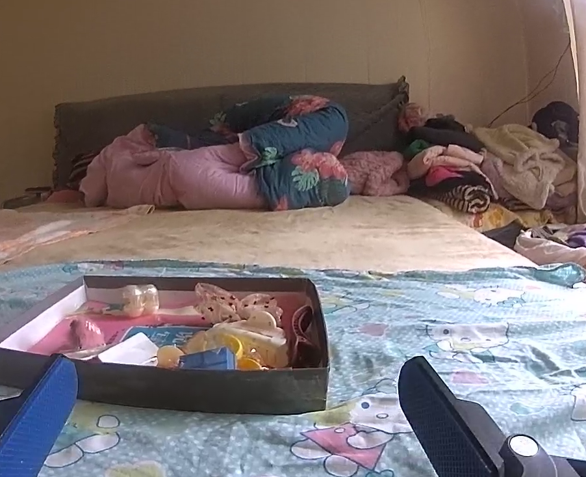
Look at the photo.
Measured in 3D, the distance from point column 19, row 358 to point column 234, row 433 is 187 millimetres.
The camera is separated from point column 44, row 442 by 76 millimetres.
Comparing point column 191, row 228 and point column 19, row 358, the more distant object is point column 191, row 228.
In this image, the depth of point column 44, row 174 is roughly 2422 millimetres.
Point column 44, row 174 lies at a distance from point column 191, row 228 of about 2069 millimetres.
Measured from the camera, the farther of point column 428, row 171 and point column 97, row 363 is point column 428, row 171.
